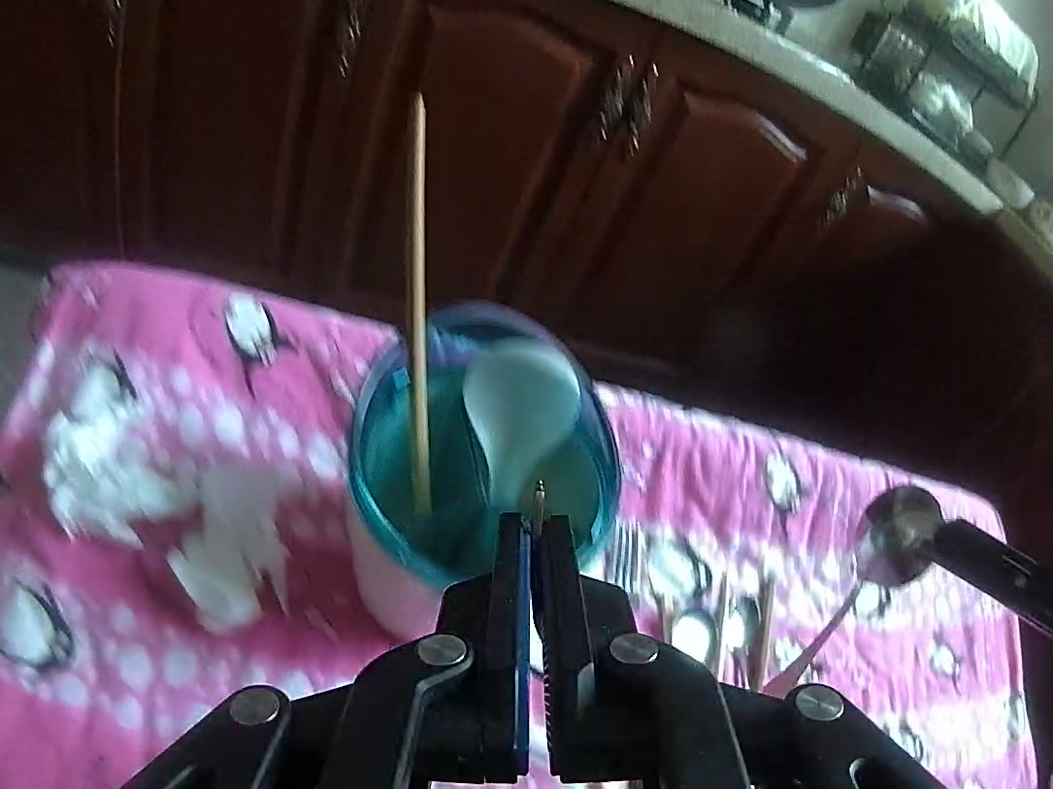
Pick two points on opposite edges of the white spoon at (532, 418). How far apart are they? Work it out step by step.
Actual span ≈ 5.1 cm
Endpoints: (475, 434), (579, 406)
Span in pixels = sqrt((579 - 475)^2 + (434 - 406)^2) = 108 px
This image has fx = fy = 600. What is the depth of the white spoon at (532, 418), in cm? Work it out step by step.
Depth = focal length * actual span / span in pixels = 600 * 5.1 / 108 = 28.3 cm
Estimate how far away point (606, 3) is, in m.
0.697
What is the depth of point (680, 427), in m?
0.403
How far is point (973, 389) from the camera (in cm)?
92.8
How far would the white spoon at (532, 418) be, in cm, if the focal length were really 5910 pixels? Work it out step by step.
Depth = focal length * actual span / span in pixels = 5910 * 5.1 / 108 = 279.1 cm
